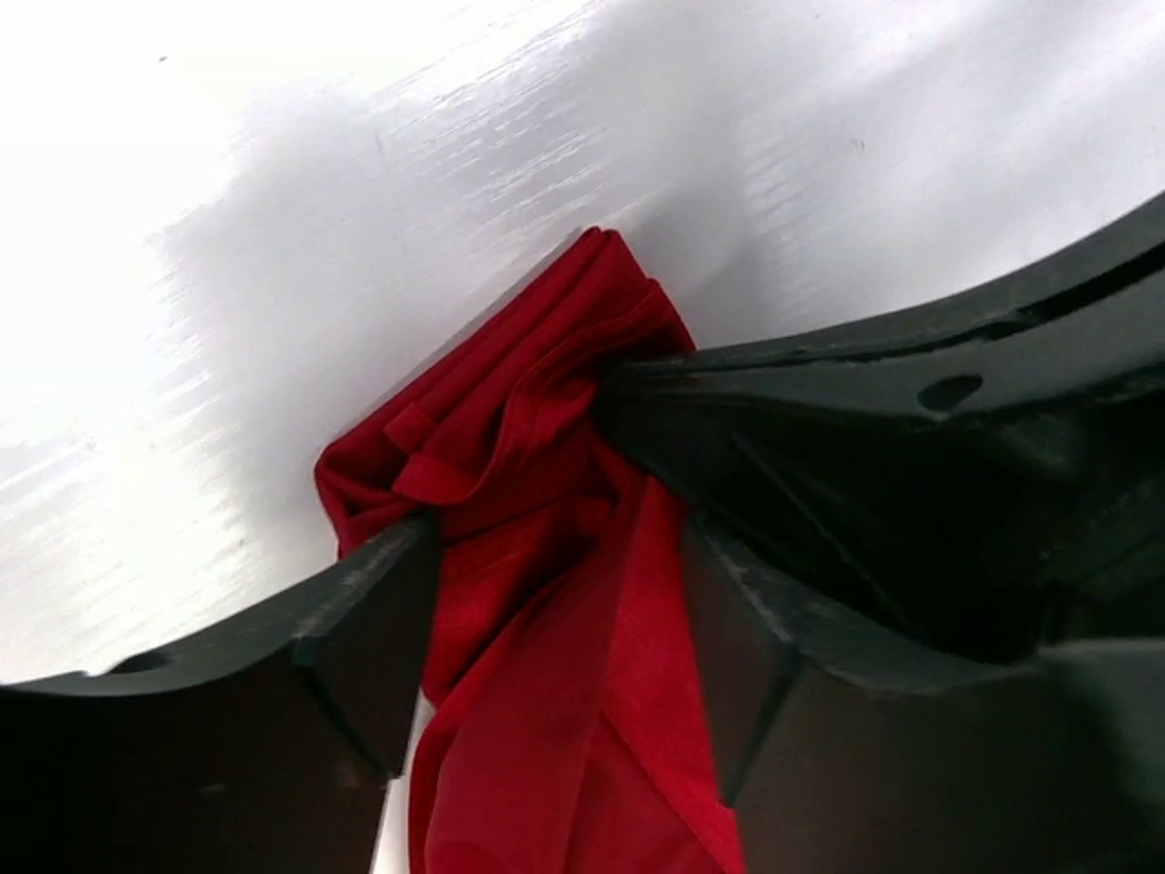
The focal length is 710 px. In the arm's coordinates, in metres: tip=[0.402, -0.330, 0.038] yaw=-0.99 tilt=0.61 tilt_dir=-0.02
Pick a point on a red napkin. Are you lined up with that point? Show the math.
Red napkin: at (565, 754)
Where the gripper would land if lowered vertically: (542, 502)
Error right in the picture ≈ -0.002 m
Error up in the picture ≈ -0.060 m
Picture right, in the arm's axes = (cos(yaw), sin(yaw)) = (cos(-0.99), sin(-0.99)) = (0.549, -0.836)
Picture up, in the arm's axes = (-sin(yaw), cos(yaw)) = (0.836, 0.549)
Move = error right × picture right + error up × picture up = -0.002 × (0.549, -0.836) + (-0.060) × (0.836, 0.549) = (-0.051, -0.031) m
New position = tip + move = (0.402, -0.330) + (-0.051, -0.031) = (0.351, -0.361) m
Length of the move = √((-0.051)² + (-0.031)²) = 0.060 m
Lined up (within 0.02 m)? 0.060 ≥ 0.02, so no
